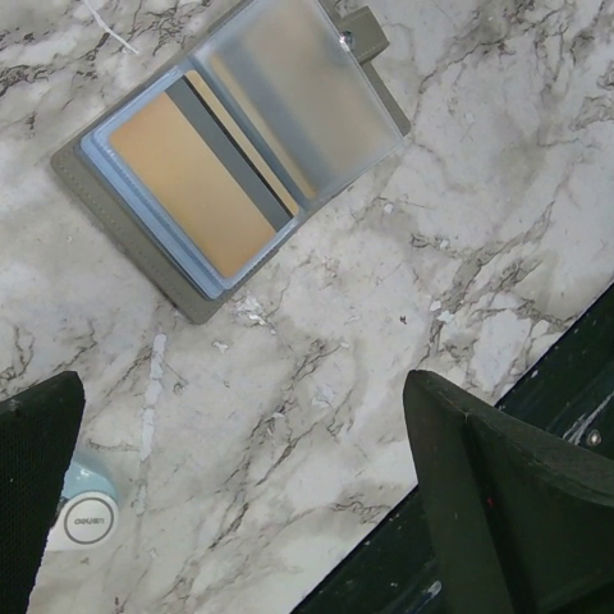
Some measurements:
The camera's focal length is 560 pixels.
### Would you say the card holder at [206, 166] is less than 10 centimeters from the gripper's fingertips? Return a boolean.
False

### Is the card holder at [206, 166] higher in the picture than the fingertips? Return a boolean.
True

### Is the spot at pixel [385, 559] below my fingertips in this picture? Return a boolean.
True

